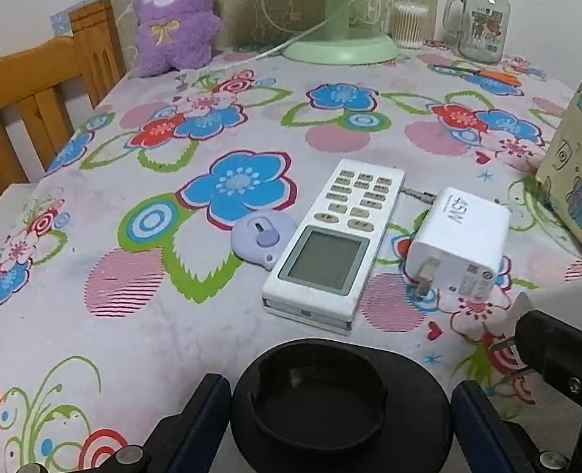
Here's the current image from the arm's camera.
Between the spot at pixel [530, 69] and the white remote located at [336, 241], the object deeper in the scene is the spot at pixel [530, 69].
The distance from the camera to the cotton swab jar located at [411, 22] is 515 millimeters.
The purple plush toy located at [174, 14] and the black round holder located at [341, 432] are 555 millimeters apart.
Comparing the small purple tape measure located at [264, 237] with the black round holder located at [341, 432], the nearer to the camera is the black round holder.
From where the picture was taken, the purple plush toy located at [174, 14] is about 457 millimeters away.
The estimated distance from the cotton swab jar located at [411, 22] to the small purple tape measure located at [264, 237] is 505 millimeters.
